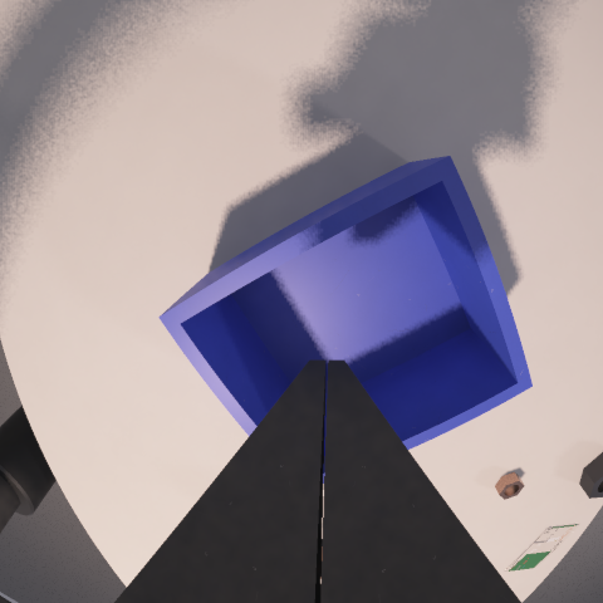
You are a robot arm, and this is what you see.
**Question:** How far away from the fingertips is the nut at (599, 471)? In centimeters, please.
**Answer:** 27.9

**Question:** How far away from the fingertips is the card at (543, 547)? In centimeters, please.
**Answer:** 37.4

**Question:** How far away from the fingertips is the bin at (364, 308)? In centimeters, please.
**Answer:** 6.7

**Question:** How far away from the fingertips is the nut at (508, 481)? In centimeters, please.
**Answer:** 20.5

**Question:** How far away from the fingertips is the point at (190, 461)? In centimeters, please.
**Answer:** 16.7

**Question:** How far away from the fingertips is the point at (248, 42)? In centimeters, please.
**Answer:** 15.3

